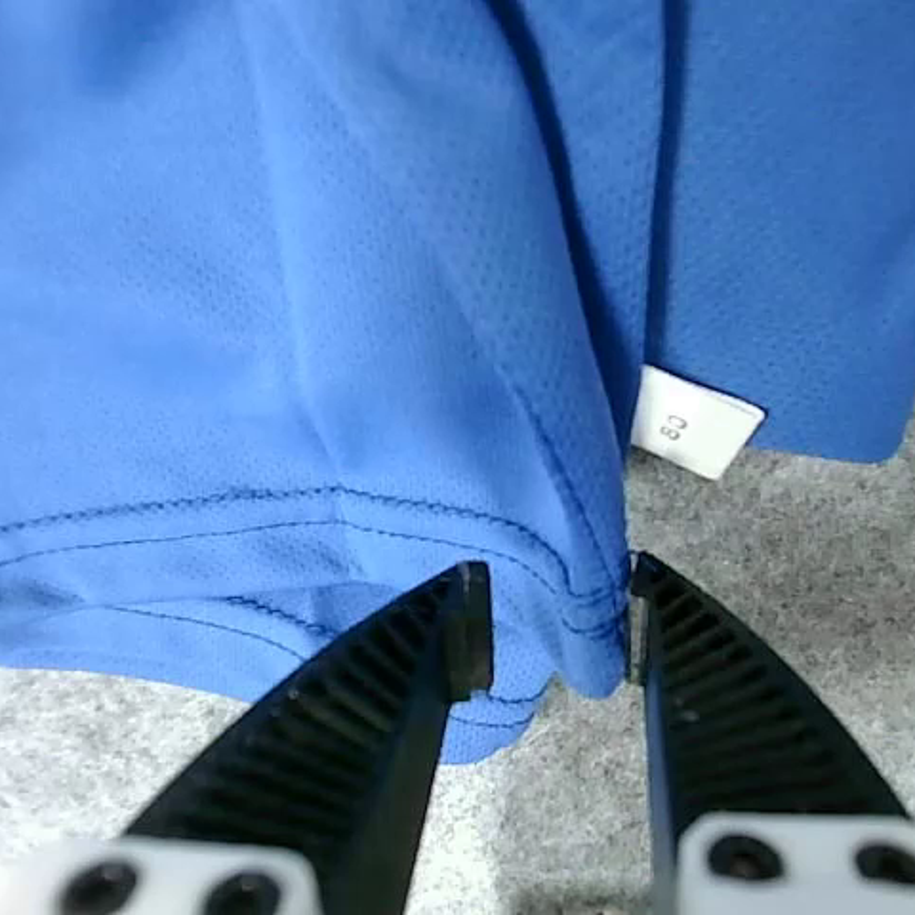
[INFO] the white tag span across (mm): 18
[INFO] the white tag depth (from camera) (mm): 137
